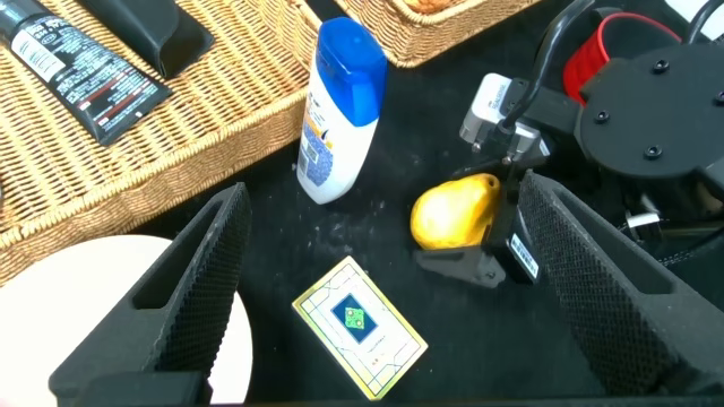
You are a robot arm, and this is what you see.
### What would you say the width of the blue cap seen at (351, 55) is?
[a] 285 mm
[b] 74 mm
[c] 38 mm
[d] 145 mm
[c]

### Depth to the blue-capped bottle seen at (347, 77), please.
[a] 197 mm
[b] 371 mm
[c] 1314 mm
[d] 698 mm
[a]

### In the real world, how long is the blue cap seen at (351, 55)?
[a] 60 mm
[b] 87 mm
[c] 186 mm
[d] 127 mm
[a]

